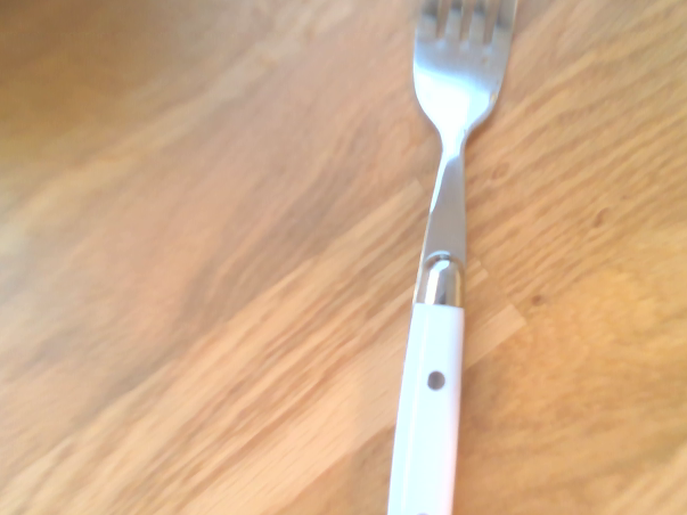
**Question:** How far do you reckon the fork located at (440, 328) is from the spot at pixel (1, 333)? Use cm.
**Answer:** Around 11.7 cm.

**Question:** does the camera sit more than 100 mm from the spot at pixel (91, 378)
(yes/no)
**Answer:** Yes

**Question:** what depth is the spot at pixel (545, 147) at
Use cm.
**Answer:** The depth is 19.6 cm.

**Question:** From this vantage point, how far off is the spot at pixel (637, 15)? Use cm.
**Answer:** 19.9 cm.

